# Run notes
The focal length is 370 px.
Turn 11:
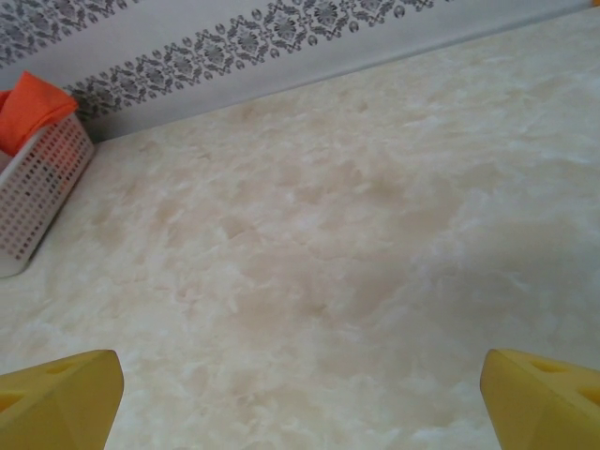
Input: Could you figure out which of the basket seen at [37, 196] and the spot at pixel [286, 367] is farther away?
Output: basket seen at [37, 196]
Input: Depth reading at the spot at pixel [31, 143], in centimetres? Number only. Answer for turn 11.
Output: 53.3
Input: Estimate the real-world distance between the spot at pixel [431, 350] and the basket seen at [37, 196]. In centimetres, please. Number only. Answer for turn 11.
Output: 58.7
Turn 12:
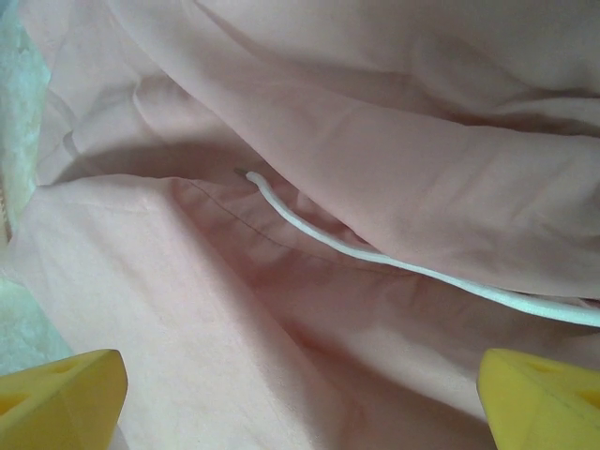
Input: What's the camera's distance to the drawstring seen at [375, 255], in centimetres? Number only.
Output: 15.8
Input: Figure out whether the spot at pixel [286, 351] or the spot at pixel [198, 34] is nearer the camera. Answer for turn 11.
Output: spot at pixel [286, 351]
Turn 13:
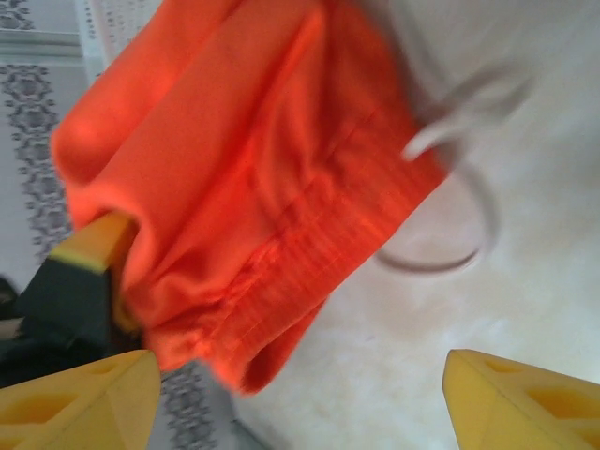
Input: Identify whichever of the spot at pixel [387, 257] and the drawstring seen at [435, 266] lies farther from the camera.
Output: spot at pixel [387, 257]
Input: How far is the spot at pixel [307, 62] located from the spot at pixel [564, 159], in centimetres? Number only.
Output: 10.6
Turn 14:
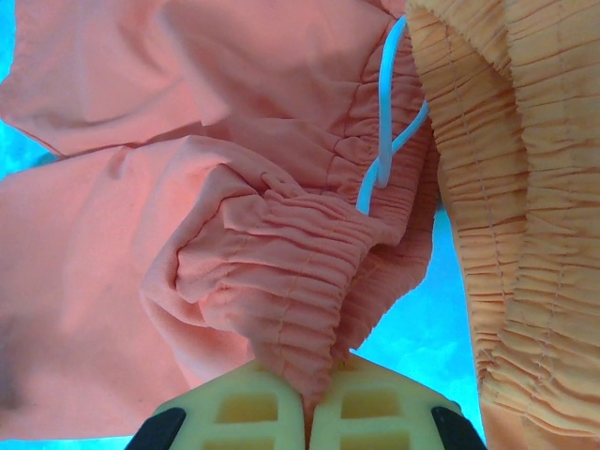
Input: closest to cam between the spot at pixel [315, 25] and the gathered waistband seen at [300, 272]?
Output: gathered waistband seen at [300, 272]
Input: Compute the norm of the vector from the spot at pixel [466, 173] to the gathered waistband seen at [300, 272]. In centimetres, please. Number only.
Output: 8.4
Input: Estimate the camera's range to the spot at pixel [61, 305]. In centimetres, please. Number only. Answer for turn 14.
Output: 35.6
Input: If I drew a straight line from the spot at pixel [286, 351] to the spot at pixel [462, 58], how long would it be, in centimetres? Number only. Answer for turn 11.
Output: 37.6
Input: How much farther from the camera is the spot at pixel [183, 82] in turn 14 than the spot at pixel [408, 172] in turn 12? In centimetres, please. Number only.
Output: 11.9
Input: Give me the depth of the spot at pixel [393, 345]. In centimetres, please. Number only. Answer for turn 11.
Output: 26.1
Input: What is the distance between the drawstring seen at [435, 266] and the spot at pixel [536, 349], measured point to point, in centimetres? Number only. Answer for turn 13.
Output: 5.6
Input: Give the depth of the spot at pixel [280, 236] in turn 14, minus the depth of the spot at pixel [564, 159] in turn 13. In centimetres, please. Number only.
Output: -2.7
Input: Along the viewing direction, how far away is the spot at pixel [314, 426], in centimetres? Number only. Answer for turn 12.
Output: 14.2
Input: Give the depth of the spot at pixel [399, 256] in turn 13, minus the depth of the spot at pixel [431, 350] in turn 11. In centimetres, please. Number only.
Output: -4.0
